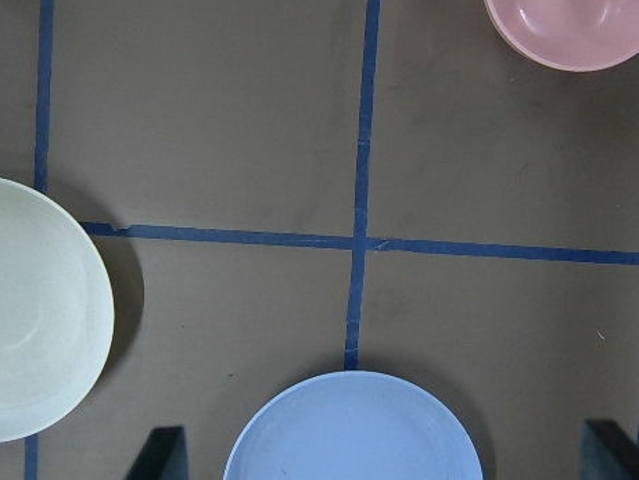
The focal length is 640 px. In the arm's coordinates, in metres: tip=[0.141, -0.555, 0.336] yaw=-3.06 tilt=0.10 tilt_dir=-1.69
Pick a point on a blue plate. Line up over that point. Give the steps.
Blue plate: pixel (354, 454)
Spot straight below the gripper: (340, 274)
Offset right in the image ≈ 0.008 m
Offset up in the image ≈ -0.143 m
Image right, in the arm's axes = (cos(yaw), sin(yaw)) = (cos(-3.06), sin(-3.06)) = (-0.997, -0.082)
Image up, in the arm's axes = (-sin(yaw), cos(yaw)) = (0.082, -0.997)
Move = offset right * image right + offset up * image up = 0.008 * (-0.997, -0.082) + (-0.143) * (0.082, -0.997) = (-0.020, 0.142) m
New position = tip + move = (0.141, -0.555) + (-0.020, 0.142) = (0.121, -0.413) m
Distance to move = sqrt((-0.020)^2 + 0.142^2) = 0.143 m
Lined up before moving (within 0.02 m)? 0.143 >= 0.02, so no
